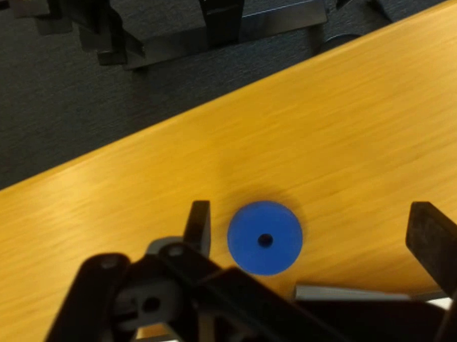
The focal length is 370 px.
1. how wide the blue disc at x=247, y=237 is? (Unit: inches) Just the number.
1.4
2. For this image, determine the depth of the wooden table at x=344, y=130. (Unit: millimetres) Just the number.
185
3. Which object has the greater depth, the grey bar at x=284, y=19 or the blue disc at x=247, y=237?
grey bar
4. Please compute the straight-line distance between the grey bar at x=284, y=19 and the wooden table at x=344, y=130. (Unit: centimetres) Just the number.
98.6
